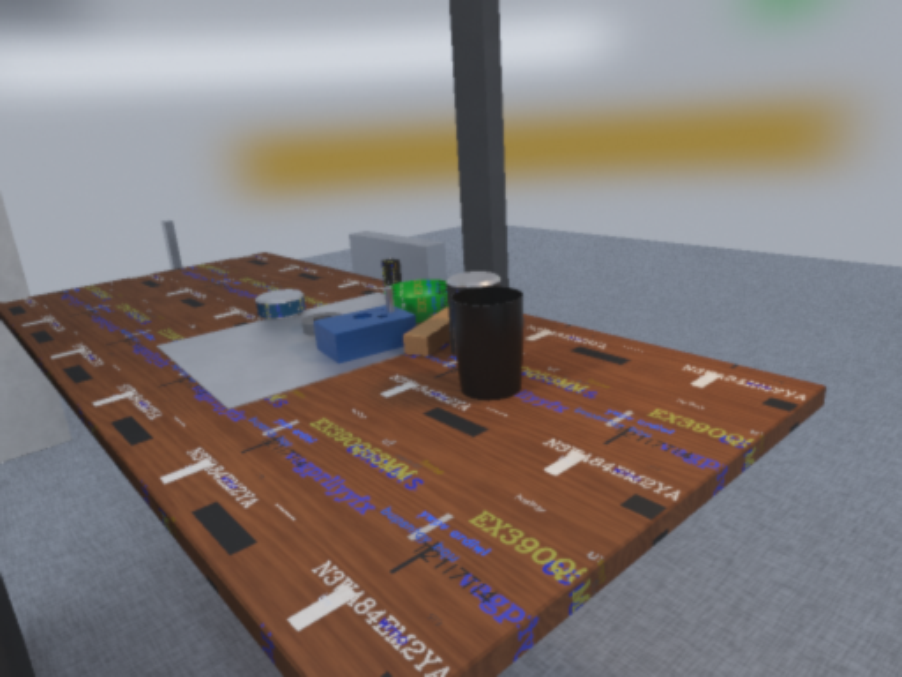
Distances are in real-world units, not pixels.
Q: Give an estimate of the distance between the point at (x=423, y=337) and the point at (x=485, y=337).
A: around 0.185 m
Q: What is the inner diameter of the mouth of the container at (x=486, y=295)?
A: around 0.083 m
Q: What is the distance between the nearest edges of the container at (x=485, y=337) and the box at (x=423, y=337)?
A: around 0.101 m
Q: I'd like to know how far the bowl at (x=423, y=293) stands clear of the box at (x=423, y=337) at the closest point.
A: around 0.010 m
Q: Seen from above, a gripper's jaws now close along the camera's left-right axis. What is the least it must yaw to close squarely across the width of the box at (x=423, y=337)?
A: around 27 degrees
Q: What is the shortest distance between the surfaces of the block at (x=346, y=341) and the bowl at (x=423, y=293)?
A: around 0.019 m
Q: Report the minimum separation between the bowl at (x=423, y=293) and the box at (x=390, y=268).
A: around 0.111 m
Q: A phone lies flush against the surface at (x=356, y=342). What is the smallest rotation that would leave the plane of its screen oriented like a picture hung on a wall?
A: around 0 degrees
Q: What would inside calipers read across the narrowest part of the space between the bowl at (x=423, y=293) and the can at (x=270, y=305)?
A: around 0.166 m
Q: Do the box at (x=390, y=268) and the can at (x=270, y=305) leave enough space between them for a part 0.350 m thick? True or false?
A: false
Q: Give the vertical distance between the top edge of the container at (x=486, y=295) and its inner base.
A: around 0.115 m
